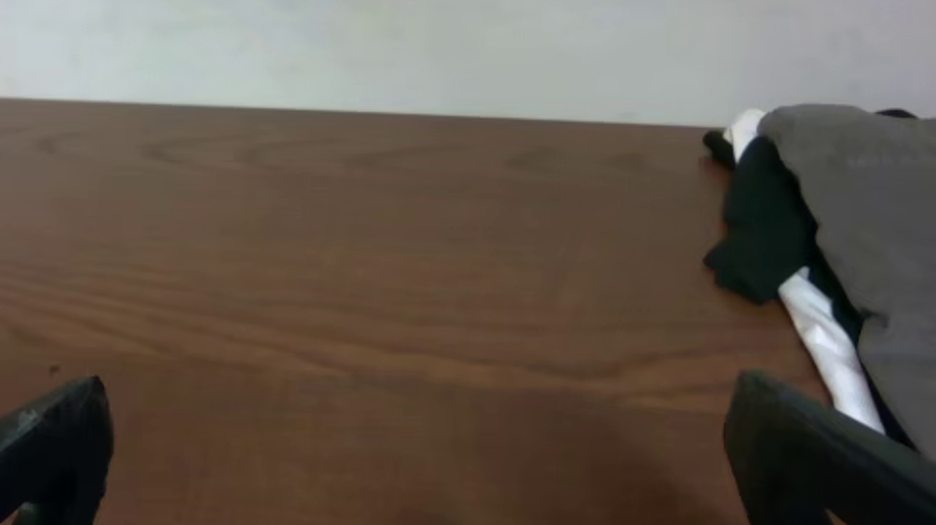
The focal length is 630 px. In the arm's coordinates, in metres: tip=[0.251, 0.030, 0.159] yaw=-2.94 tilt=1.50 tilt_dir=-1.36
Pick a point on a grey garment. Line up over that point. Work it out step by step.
Grey garment: pixel (917, 186)
Spot straight below the gripper: below the image
Offset right in the image: about 0.303 m
Offset up in the image: about 0.274 m
Image right, in the arm's axes = (cos(yaw), sin(yaw)) = (cos(-2.94), sin(-2.94)) = (-0.980, -0.200)
Image up, in the arm's axes = (-sin(yaw), cos(yaw)) = (0.200, -0.980)
Move = offset right * image right + offset up * image up = 0.303 * (-0.980, -0.200) + 0.274 * (0.200, -0.980) = (-0.242, -0.329) m
Target = tip + move = (0.251, 0.030) + (-0.242, -0.329) = (0.009, -0.299) m
Distance to move = sqrt((-0.242)^2 + (-0.329)^2) = 0.408 m
Already lined up (within 0.02 m)? 0.408 >= 0.02, so no
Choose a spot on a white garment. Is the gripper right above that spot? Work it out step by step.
White garment: pixel (828, 344)
Spot straight below the gripper: below the image
Offset right in the image: about 0.208 m
Offset up in the image: about 0.183 m
Image right, in the arm's axes = (cos(yaw), sin(yaw)) = (cos(-2.94), sin(-2.94)) = (-0.980, -0.200)
Image up, in the arm's axes = (-sin(yaw), cos(yaw)) = (0.200, -0.980)
Move = offset right * image right + offset up * image up = 0.208 * (-0.980, -0.200) + 0.183 * (0.200, -0.980) = (-0.167, -0.221) m
Target = tip + move = (0.251, 0.030) + (-0.167, -0.221) = (0.084, -0.191) m
Distance to move = sqrt((-0.167)^2 + (-0.221)^2) = 0.277 m
Lined up (within 0.02 m)? 0.277 >= 0.02, so no
